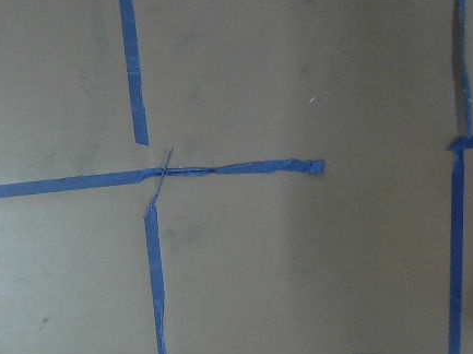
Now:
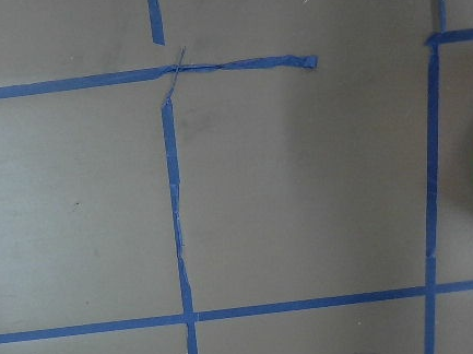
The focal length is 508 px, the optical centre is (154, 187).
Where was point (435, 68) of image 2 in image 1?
[460, 175]
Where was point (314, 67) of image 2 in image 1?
[320, 172]
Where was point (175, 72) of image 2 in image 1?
[160, 176]
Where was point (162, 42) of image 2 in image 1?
[146, 142]
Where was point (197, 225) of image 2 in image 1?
[184, 346]
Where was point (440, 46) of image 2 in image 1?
[466, 151]
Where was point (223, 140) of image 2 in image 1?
[215, 252]
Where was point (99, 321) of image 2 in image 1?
out of view
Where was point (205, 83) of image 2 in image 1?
[196, 189]
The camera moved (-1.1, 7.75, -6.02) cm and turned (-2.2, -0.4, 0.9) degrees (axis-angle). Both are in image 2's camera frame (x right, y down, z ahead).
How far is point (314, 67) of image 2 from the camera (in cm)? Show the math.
Match in image 1: (320, 172)
Lens distortion: small
Without the rotation = (320, 172) rotated by (2.2, 0.4, -0.9) degrees = (324, 150)
Parallax in y = 150 - 67 = 83 px
Pixels from centre = 150 - 187 = -37 px
Depth = (focal length * move down - pixels from centre * move ahead) / parallax = (508 * 7.75 - (-37) * (-6.02)) / 83 = (3937 - 222.74) / 83 = 3714.26 / 83 = 44.8 cm
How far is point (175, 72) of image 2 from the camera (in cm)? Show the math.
Match in image 1: (160, 176)
Lens distortion: small
Without the rotation = (160, 176) rotated by (2.2, 0.4, -0.9) degrees = (163, 156)
Parallax in y = 156 - 72 = 84 px
Pixels from centre = 156 - 187 = -31 px
Depth = (focal length * move down - pixels from centre * move ahead) / parallax = (508 * 7.75 - (-31) * (-6.02)) / 84 = (3937 - 186.62) / 84 = 3750.38 / 84 = 44.6 cm
